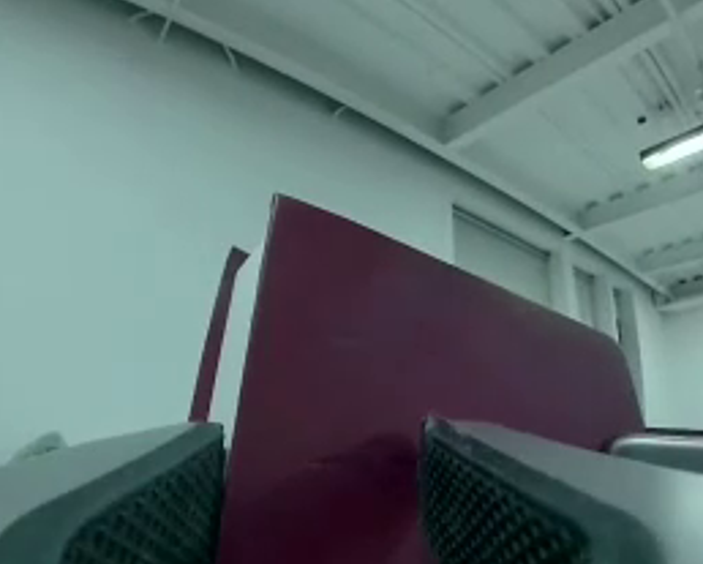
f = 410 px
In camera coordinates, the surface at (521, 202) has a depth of 3.29 m.
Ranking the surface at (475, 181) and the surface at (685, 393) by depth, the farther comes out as the surface at (685, 393).
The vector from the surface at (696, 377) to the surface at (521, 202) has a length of 3.91 m.
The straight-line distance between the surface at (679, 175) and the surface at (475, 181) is 1.78 m.
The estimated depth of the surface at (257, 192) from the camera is 1.83 m.
